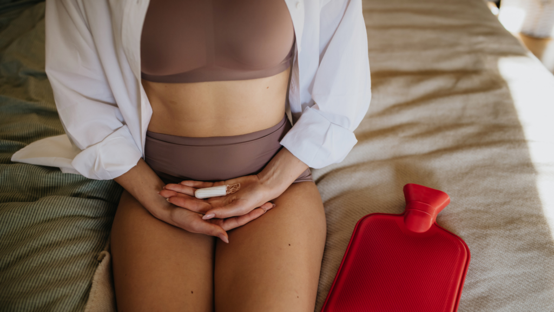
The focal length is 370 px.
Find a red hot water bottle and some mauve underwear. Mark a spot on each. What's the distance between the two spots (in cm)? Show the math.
Red hot water bottle: pixel (402, 260), depth ≈ 64.2 cm
Mauve underwear: pixel (214, 155), depth ≈ 69.3 cm
Offset in the image plane ≈ 37.8 cm
Depth offset = 69.3 − 64.2 = 5.1 cm
Total distance = √(offset in the image plane² + depth offset²) = √(37.8² + 5.1²) = 38.1 cm
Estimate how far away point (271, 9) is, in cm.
59.6
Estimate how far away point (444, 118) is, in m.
0.92
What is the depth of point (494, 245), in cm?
66.1
